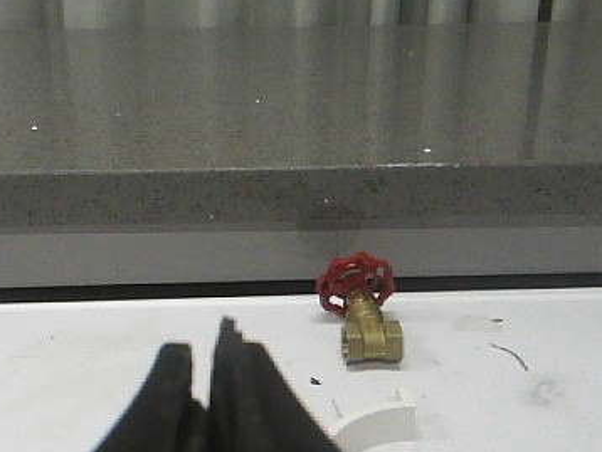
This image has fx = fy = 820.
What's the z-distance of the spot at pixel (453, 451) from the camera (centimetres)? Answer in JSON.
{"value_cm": 43.4}
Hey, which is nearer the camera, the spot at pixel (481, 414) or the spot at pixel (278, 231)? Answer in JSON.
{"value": "spot at pixel (481, 414)"}
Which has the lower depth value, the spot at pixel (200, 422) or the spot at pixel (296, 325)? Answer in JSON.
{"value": "spot at pixel (200, 422)"}
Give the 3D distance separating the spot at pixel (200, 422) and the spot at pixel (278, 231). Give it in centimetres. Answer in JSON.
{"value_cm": 46.2}
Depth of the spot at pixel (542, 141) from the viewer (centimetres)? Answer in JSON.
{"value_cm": 62.1}
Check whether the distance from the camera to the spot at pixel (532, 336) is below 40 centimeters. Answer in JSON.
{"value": false}
